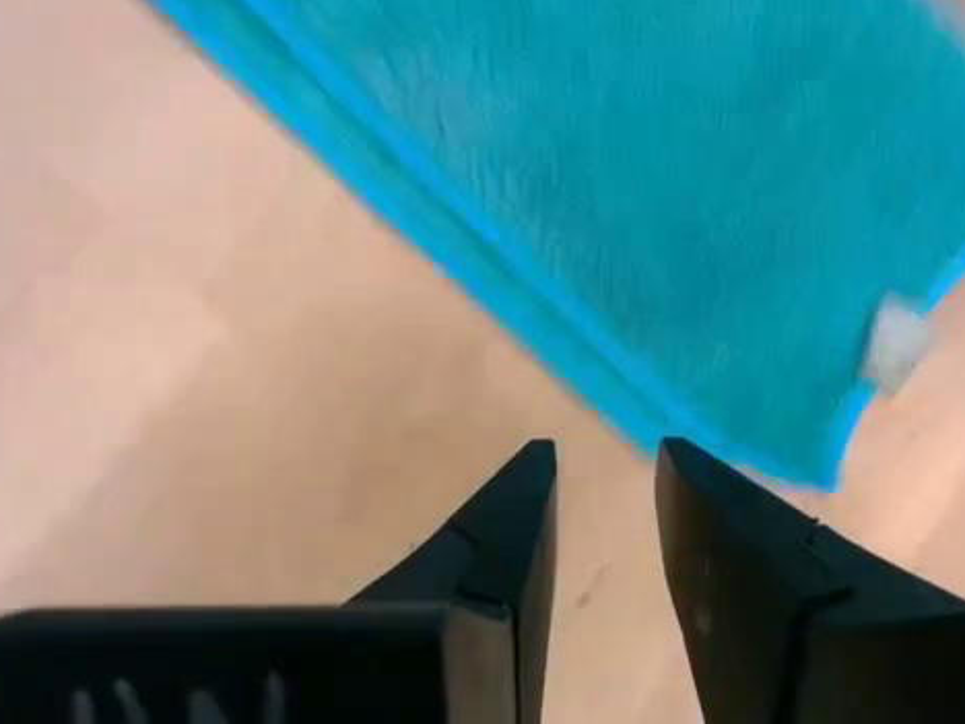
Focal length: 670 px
Prompt: Distance the end effector must still advance to come level with the teal towel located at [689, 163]?
Response: 8.4 centimetres

Prompt: hmm, the small white tag... left of my hand or right?
Response: right

Prompt: The teal towel is on the left or the right of the end effector?
Response: right

Prompt: Would the gripper still be short of the small white tag after advancing 3.9 centimetres in the direction it points?
Response: yes

